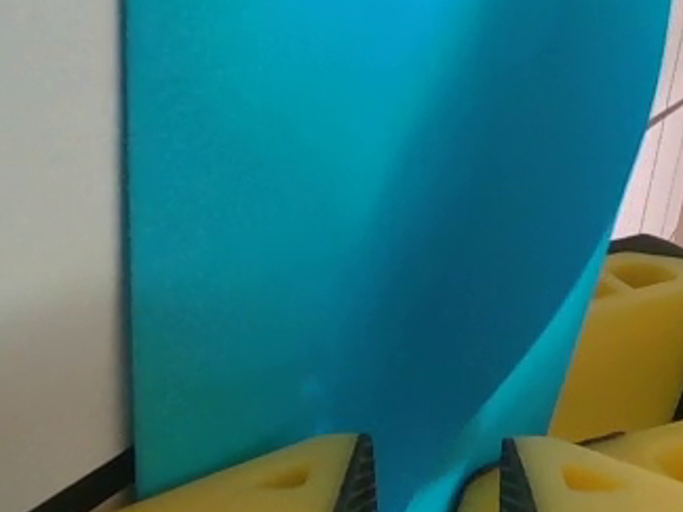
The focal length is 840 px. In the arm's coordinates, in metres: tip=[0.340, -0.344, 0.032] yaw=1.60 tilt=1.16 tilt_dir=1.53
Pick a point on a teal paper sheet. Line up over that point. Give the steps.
Teal paper sheet: pixel (391, 79)
Going straight down, the gripper lands at: (335, 436)
Offset right in the image ≈ 0.020 m
Offset up in the image ≈ 0.037 m
Image right, in the arm's axes = (cos(yaw), sin(yaw)) = (cos(1.60), sin(1.60)) = (-0.029, 1.000)
Image up, in the arm's axes = (-sin(yaw), cos(yaw)) = (-1.000, -0.029)
Move = offset right × image right + offset up × image up = 0.020 × (-0.029, 1.000) + 0.037 × (-1.000, -0.029) = (-0.038, 0.019) m
Target = tip + move = (0.340, -0.344) + (-0.038, 0.019) = (0.302, -0.325) m
Distance to move = √((-0.038)² + 0.019²) = 0.042 m
Already lined up (within 0.02 m)? 0.042 ≥ 0.02, so no
